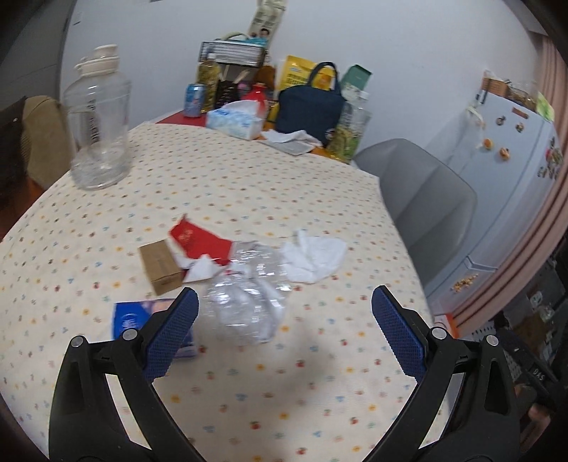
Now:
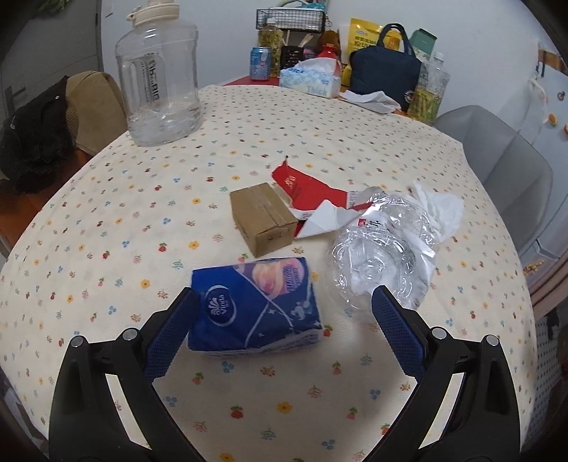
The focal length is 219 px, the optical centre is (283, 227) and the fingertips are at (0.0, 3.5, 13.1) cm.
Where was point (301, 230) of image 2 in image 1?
[186, 277]
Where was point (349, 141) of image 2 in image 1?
[250, 190]
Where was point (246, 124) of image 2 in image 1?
[165, 173]
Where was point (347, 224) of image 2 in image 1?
[218, 274]
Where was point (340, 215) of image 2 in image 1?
[213, 267]
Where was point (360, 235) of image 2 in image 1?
[226, 282]
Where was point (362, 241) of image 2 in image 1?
[228, 287]
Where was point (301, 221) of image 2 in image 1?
[186, 270]
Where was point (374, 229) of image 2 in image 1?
[236, 279]
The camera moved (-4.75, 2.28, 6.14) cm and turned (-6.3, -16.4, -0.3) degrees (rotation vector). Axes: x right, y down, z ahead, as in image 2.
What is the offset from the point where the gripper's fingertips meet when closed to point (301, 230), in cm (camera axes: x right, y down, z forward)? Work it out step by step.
In image 1: (186, 277)
Lens distortion: too large to triangulate
Depth by eye ≈ 15.5 cm
Right of the camera = (x - centre x) · depth / focal length = (301 - 283) · 15.5 / 219 = 1.3 cm
Down from the camera = (y - centre y) · depth / focal length = (230 - 227) · 15.5 / 219 = 0.2 cm
From the fingertips = (right, down, depth) - fingertips = (1.3, 0.2, 15.5) - (0.0, 3.5, 13.1) = (1.3, -3.3, 2.4) cm
Between the fingers? no
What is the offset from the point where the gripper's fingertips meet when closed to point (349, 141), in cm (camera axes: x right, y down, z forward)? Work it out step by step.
In image 1: (250, 190)
Lens distortion: too large to triangulate
Depth by eye ≈ 29.3 cm
Right of the camera ≈ 9.6 cm
Down from the camera ≈ -12.5 cm
From the fingertips = (right, down, depth) - fingertips = (9.6, -12.5, 29.3) - (0.0, 3.5, 13.1) = (9.6, -16.0, 16.2) cm
Between the fingers? no
